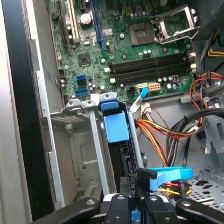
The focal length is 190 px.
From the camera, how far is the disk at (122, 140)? 17.9 centimetres or so.
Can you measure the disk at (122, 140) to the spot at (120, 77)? ~16.9 centimetres
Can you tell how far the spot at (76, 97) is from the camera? Around 32.4 centimetres.
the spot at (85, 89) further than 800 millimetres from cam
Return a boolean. false
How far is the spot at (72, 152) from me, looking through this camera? The camera is 33.0 centimetres from the spot at (72, 152).
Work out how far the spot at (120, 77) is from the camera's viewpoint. Looks like 32.3 centimetres.
